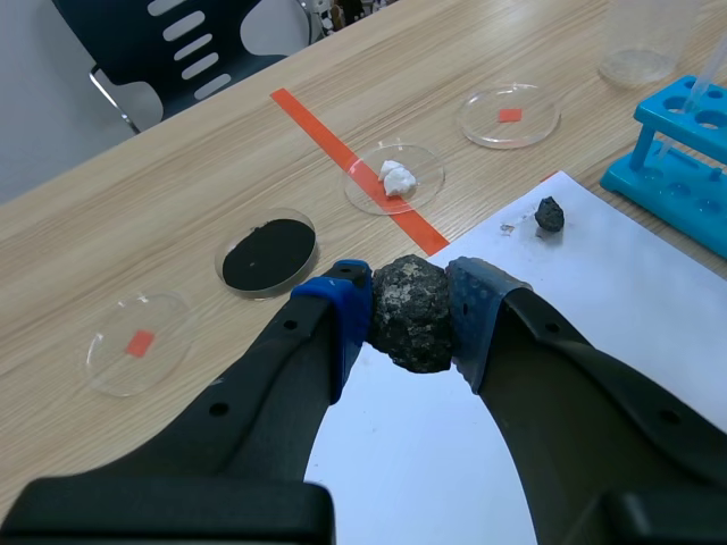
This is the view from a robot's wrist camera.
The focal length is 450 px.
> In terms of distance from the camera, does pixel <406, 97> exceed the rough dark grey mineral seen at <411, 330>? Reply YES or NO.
YES
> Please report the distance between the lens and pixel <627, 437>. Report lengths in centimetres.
7.2
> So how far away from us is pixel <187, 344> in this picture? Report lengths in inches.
13.1
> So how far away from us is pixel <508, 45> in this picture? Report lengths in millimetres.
485
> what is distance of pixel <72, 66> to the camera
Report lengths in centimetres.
105.1
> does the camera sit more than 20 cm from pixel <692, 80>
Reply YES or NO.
YES
